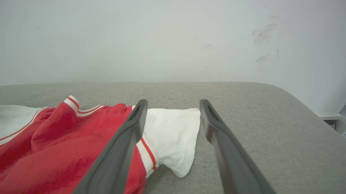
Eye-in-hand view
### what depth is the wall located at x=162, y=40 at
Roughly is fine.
Roughly 0.49 metres.

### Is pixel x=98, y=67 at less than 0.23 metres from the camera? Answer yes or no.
No.

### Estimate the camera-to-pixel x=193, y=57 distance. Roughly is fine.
0.52 metres from the camera.

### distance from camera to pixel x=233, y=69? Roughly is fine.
Roughly 0.54 metres from the viewpoint.

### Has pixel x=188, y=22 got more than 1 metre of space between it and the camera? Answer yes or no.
No.

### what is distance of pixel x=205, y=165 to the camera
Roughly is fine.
It's 0.18 metres away.

